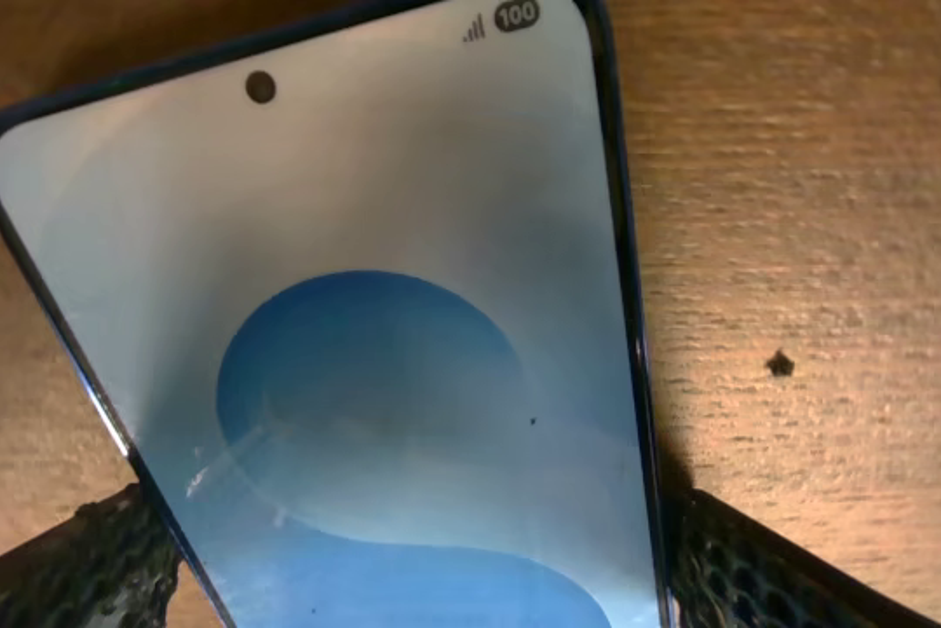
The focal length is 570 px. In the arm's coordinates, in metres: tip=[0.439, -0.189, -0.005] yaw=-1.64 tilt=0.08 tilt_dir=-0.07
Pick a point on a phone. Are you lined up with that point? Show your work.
Phone: pixel (311, 215)
Going straight down, the gripper lands at: (427, 515)
Offset right in the image ≈ -0.015 m
Offset up in the image ≈ 0.052 m
Image right, in the arm's axes = (cos(yaw), sin(yaw)) = (cos(-1.64), sin(-1.64)) = (-0.069, -0.998)
Image up, in the arm's axes = (-sin(yaw), cos(yaw)) = (0.998, -0.069)
Move = offset right × image right + offset up × image up = -0.015 × (-0.069, -0.998) + 0.052 × (0.998, -0.069) = (0.053, 0.011) m
Target = tip + move = (0.439, -0.189) + (0.053, 0.011) = (0.492, -0.178) m
Distance to move = √(0.053² + 0.011²) = 0.054 m
Lined up (within 0.02 m)? 0.054 ≥ 0.02, so no
